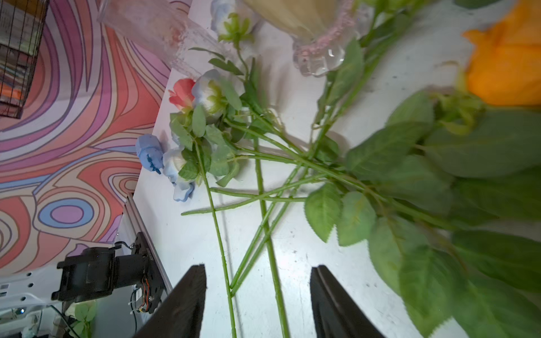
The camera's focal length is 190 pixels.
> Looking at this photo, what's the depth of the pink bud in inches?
13.4 inches.
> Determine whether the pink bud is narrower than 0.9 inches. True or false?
False
